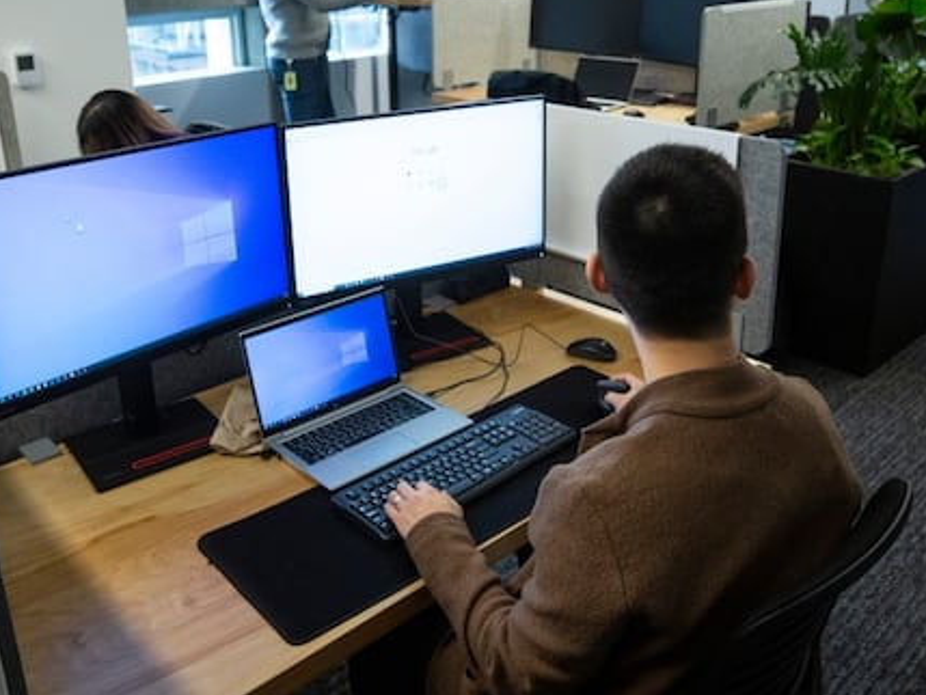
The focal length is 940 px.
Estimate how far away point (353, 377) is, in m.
1.361
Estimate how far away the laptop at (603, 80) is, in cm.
391.0
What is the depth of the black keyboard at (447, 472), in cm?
124.8
